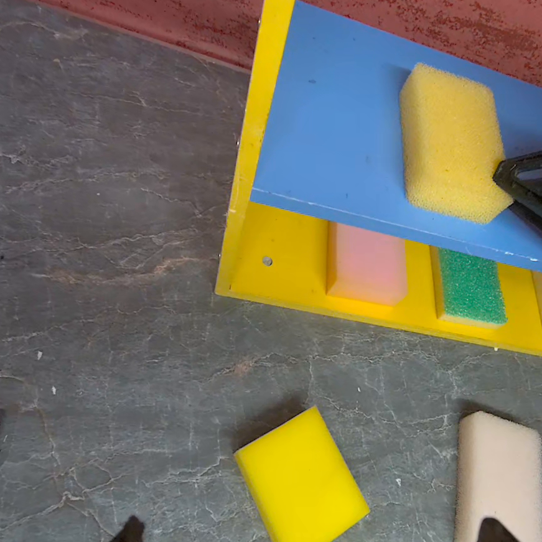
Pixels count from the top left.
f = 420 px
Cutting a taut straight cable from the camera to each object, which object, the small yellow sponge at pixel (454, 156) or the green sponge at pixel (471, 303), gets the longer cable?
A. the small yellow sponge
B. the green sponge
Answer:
B.
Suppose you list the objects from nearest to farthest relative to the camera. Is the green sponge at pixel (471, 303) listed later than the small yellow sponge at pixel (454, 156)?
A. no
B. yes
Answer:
B.
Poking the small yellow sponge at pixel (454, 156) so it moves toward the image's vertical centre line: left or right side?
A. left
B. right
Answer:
B.
